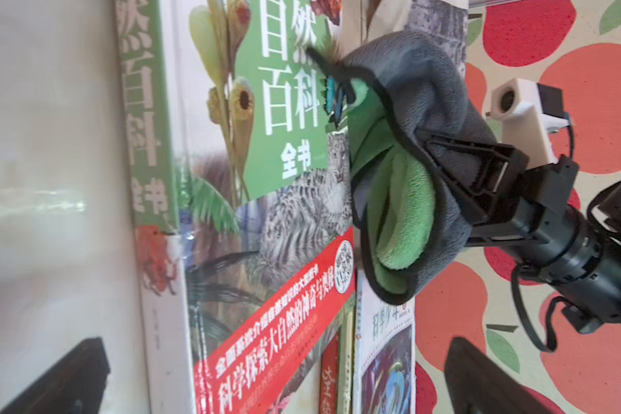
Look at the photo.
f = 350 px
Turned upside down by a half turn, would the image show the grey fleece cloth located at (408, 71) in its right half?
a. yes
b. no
b
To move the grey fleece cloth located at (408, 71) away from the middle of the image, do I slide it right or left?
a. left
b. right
b
